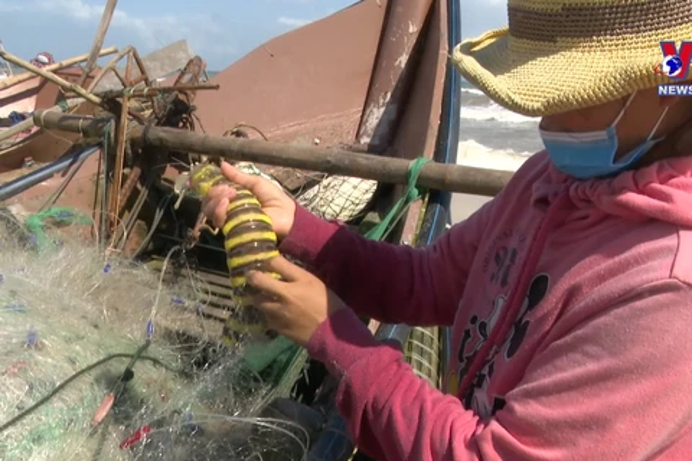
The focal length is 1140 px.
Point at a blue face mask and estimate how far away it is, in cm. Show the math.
Pixel: (594, 150)
Endpoints: (549, 156), (662, 139)
Size in the image = √((662 - 549)² + (156 - 139)²) = 114 px
Physical size ≈ 11.8 cm
Depth = focal length × physical size / size in the image = 1140 × 11.8 / 114 = 118.0 cm
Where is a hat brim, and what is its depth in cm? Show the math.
Pixel: (557, 71)
Endpoints: (456, 65), (669, 79)
Size in the image = √((669 - 456)² + (79 - 65)²) = 213 px
Physical size ≈ 21.4 cm
Depth = focal length × physical size / size in the image = 1140 × 21.4 / 213 = 114.5 cm
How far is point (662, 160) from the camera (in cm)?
113.9
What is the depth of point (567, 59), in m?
1.141
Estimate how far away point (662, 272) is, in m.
1.061
